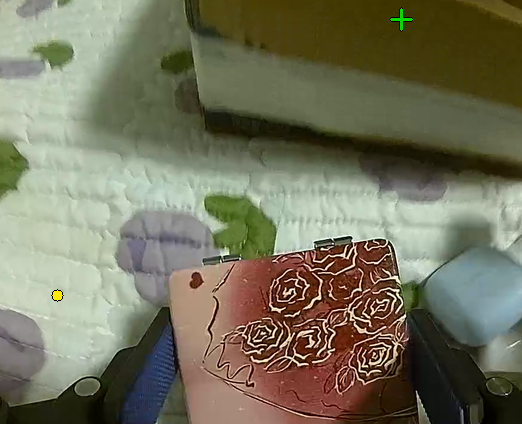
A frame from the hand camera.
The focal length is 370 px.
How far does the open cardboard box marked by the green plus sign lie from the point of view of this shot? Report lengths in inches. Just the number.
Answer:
4.4
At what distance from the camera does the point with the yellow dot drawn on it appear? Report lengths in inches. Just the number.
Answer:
5.4
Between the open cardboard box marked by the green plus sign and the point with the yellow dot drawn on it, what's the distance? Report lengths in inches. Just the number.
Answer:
6.9
